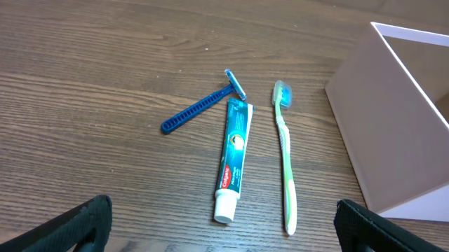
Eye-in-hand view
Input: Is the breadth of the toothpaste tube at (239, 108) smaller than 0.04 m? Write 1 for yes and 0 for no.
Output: 1
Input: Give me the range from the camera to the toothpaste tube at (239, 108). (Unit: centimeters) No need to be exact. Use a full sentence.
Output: The estimated depth of the toothpaste tube at (239, 108) from the camera is 27 cm.
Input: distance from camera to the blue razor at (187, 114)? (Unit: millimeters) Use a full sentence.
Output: The blue razor at (187, 114) is at a depth of 254 mm.
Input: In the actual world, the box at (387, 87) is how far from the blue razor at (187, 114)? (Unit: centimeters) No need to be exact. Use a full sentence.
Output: The segment joining the box at (387, 87) and the blue razor at (187, 114) has a length of 21 cm.
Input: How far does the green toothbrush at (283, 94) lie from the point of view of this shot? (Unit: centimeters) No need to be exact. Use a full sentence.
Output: From where the picture was taken, the green toothbrush at (283, 94) is about 30 cm away.
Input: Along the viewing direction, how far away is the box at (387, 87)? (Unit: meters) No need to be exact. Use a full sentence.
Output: The distance from the camera to the box at (387, 87) is 0.22 m.
